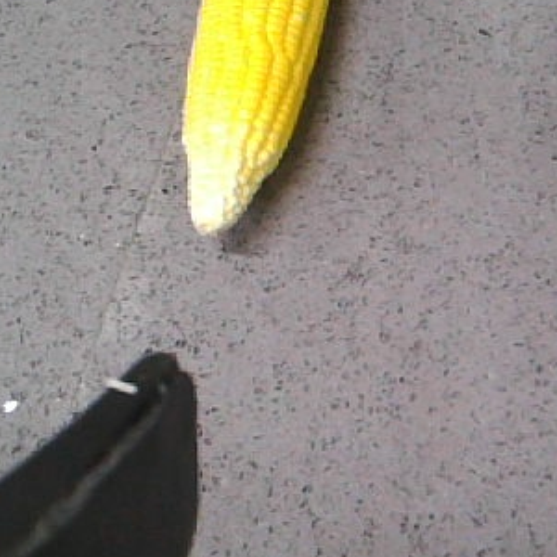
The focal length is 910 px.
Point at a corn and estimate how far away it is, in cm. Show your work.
Location: (260, 21)
Opposite edges: (195, 36), (313, 62)
Apparent size = √((313 − 195)² + (62 − 36)²) = 121 px
Physical size ≈ 4.6 cm
Distance = focal length × physical size / apparent size = 910 × 4.6 / 121 = 34.6 cm
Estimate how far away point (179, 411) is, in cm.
10.7
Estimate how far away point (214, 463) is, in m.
0.285
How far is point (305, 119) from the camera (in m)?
0.372
